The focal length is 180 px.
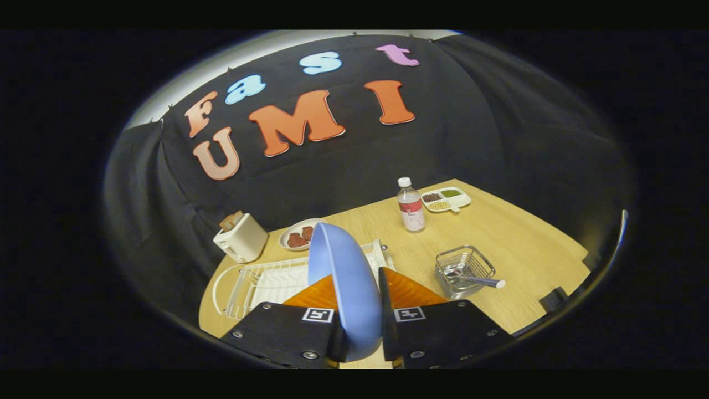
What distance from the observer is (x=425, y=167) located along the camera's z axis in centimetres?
71.4

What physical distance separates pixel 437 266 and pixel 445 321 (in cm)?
24.9

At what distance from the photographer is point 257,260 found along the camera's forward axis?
55.5 centimetres

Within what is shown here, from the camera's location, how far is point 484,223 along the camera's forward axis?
398 mm

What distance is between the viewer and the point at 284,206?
2.417 feet

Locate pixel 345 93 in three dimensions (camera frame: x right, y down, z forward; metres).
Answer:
(-0.044, -0.481, 0.546)

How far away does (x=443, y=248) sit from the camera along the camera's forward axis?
1.251 feet

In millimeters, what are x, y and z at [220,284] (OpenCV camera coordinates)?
(-504, 326, 460)

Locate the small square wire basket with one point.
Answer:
(464, 270)

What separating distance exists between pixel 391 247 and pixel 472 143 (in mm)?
672

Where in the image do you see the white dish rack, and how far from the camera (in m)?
(266, 282), 0.422 m

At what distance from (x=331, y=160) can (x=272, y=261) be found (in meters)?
0.467

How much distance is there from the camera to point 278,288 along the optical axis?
0.394 meters

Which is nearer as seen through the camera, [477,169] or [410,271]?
[410,271]

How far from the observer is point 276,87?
498 millimetres

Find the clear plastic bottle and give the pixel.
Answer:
(411,206)

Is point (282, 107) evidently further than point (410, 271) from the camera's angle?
Yes

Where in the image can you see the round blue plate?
(346,288)

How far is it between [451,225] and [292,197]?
0.603 meters

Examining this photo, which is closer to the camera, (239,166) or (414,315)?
(414,315)

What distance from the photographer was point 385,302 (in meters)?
0.094
